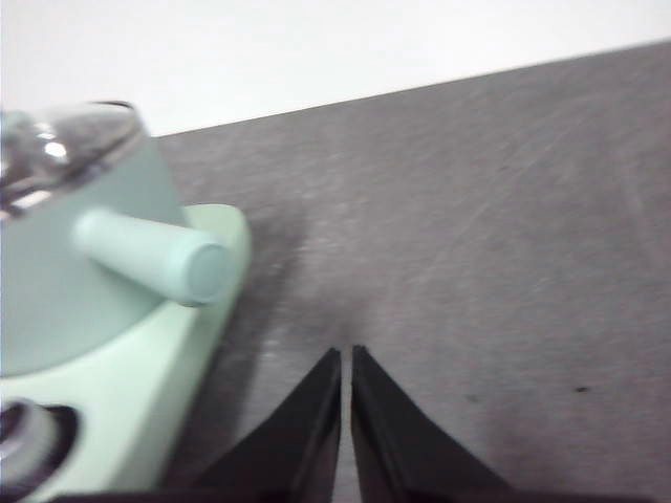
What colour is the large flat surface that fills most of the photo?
The large flat surface is dark grey.

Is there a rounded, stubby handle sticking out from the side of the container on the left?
Yes, a rounded, stubby handle sticks out from its side.

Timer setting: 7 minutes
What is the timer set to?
The timer is set to 7 minutes.

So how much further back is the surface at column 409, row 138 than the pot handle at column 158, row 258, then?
roughly 34.9 centimetres

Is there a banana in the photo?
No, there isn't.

